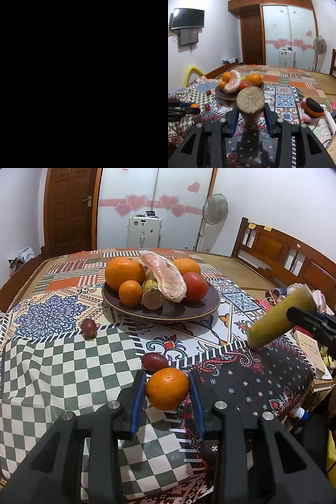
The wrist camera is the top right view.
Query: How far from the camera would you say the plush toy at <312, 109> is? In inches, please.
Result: Approx. 12 inches.
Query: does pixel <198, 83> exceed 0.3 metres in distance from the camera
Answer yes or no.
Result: Yes.
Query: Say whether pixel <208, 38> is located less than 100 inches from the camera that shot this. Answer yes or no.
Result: Yes.
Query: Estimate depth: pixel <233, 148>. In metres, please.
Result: Approx. 0.12 metres.
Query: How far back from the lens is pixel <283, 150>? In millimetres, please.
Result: Approx. 39 millimetres.
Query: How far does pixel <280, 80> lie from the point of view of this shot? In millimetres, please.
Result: Approx. 821 millimetres.
